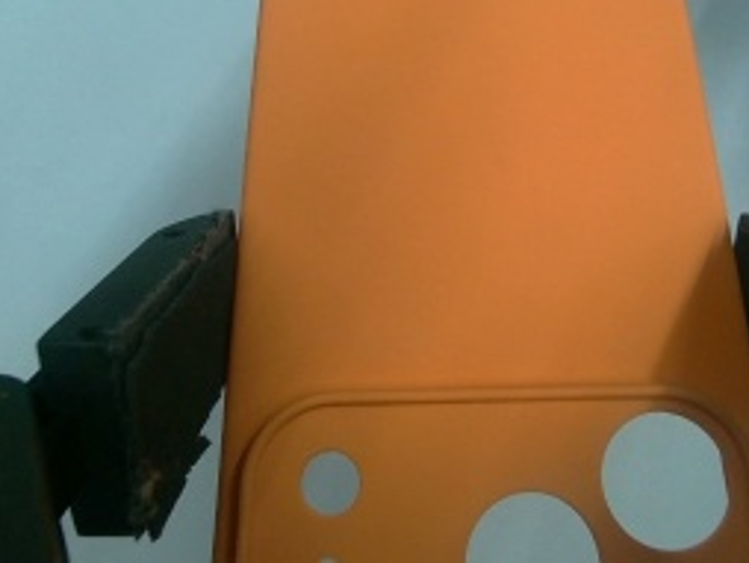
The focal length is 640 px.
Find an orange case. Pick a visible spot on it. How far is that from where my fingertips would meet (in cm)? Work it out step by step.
Where the fingertips would meet: pixel (482, 251), depth ≈ 11.4 cm
Orange case: pixel (490, 290), depth ≈ 8.2 cm
Ahead = object depth − fingertip depth = 8.2 − 11.4 = -3.2 cm
Right of the fingertips ≈ -0.1 cm
Down from the fingertips ≈ 0.3 cm
Straight-line distance = √(ahead² + right² + down²) = √((-3.2)² + (-0.1)² + 0.3²) = 3.2 cm
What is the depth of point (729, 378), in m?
0.079
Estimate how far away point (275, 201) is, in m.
0.087
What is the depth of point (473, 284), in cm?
8.3
